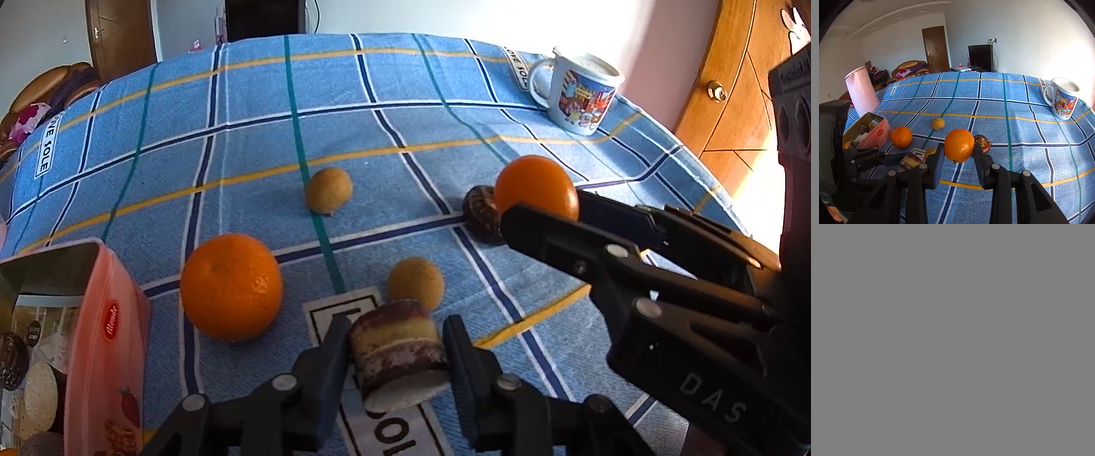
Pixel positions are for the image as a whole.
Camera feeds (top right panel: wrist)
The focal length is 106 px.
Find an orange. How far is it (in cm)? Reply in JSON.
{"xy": [959, 145], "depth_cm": 10.4}
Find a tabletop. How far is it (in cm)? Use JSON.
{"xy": [1025, 137], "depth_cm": 16.9}
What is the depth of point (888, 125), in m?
0.212
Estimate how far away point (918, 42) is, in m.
3.048
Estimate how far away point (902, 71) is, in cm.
287.5
